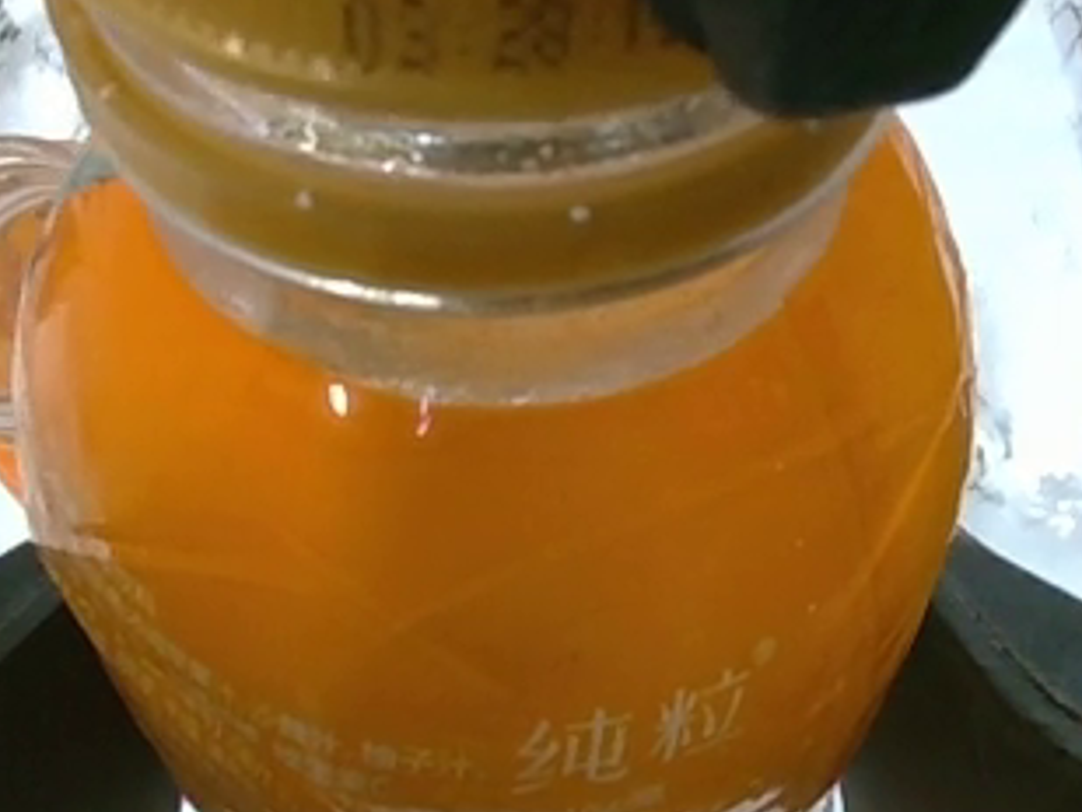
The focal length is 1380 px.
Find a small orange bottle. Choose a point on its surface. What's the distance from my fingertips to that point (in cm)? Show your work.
Where the fingertips would meet: at (517, 480), depth ≈ 14.9 cm
Small orange bottle: at (491, 393), depth ≈ 6.2 cm
Ahead = object depth − fingertip depth = 6.2 − 14.9 = -8.7 cm
Right of the fingertips ≈ 0.3 cm
Down from the fingertips ≈ -1.5 cm
Straight-line distance = √(ahead² + right² + down²) = √((-8.7)² + 0.3² + (-1.5)²) = 8.8 cm
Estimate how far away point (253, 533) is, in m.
0.07
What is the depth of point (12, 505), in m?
0.28
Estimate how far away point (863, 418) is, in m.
0.07
